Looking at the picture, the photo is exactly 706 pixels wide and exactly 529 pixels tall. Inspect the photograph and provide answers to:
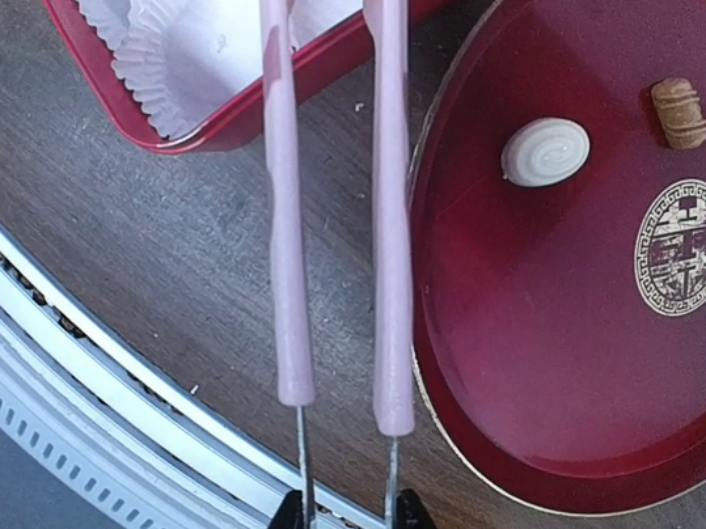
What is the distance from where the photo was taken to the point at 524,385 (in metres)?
0.200

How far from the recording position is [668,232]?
0.178 meters

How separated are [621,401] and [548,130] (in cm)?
15.1

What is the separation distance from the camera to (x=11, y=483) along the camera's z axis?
0.744ft

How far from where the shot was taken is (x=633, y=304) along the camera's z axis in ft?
0.618

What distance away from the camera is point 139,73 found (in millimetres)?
144

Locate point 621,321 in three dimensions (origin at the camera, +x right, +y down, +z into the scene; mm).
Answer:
(133, 28, 191)

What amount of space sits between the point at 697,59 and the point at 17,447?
45.1cm

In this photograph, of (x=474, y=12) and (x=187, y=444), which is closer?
(x=474, y=12)

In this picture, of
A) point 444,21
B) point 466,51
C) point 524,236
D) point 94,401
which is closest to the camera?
point 466,51

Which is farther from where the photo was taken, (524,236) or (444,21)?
(524,236)

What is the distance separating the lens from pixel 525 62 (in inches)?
6.32

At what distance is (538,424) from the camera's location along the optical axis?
8.13 inches

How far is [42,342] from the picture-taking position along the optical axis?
0.200 metres

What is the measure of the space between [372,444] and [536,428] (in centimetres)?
8.6

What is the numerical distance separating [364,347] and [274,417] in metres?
0.059

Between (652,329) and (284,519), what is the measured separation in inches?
8.06

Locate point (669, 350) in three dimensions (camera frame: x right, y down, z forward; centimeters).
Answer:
(17.2, 4.6, 19.5)

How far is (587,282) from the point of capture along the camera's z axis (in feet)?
0.610

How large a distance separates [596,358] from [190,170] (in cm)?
21.0

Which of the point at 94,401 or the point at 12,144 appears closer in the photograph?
the point at 12,144

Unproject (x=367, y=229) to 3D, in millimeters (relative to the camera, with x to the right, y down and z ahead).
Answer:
(6, -14, 184)

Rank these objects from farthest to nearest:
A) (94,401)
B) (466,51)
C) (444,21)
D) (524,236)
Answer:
(94,401)
(524,236)
(444,21)
(466,51)
